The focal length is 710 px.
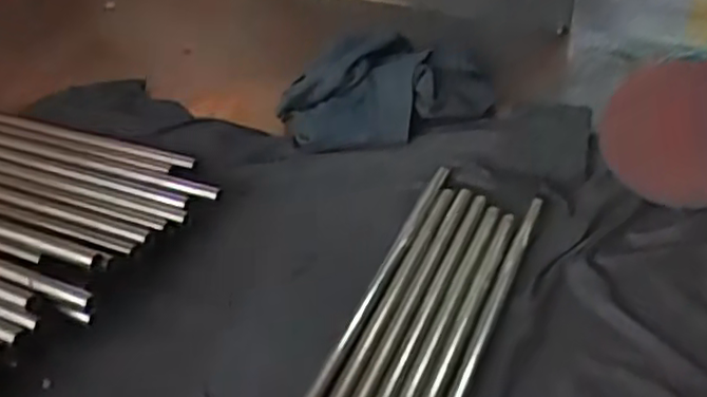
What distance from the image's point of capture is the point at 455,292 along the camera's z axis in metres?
0.526

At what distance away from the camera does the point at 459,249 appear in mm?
554

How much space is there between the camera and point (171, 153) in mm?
668

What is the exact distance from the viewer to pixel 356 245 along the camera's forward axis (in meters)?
0.587

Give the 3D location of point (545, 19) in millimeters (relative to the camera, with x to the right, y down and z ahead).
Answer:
(206, -193, 761)

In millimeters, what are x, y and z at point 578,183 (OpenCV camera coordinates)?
(192, -13, 602)

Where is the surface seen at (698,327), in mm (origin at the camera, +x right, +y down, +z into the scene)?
(247, 93, 506)

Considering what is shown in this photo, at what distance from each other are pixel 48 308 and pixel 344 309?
0.214 metres

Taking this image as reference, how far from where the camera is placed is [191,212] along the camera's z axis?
1.943 feet

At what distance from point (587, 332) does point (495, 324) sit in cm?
6.6

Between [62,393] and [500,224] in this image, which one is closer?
[62,393]

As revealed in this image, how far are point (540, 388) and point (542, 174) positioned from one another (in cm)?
20.3

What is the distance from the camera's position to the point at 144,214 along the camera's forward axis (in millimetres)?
584

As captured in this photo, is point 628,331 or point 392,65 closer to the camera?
point 628,331

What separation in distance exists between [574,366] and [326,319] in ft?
0.602

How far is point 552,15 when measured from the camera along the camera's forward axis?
0.761 metres

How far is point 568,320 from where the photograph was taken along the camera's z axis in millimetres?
509

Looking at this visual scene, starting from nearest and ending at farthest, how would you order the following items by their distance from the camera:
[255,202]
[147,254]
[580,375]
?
1. [580,375]
2. [147,254]
3. [255,202]

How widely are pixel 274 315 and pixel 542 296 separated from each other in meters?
0.201

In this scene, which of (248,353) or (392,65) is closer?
(248,353)

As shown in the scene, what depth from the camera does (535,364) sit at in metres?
0.487

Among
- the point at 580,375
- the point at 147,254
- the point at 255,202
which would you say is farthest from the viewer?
the point at 255,202

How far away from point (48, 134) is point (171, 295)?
0.261 meters
